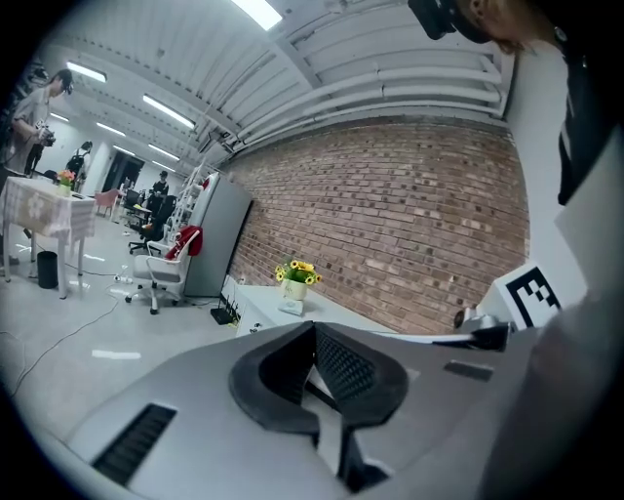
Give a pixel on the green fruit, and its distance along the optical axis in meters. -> no green fruit visible
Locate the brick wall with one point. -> <390, 216>
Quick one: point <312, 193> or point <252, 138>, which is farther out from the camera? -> point <252, 138>
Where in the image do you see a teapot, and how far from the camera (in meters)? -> can't see any teapot
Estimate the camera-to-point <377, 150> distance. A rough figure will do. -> 1.1m
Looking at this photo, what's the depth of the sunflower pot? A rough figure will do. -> 0.6m
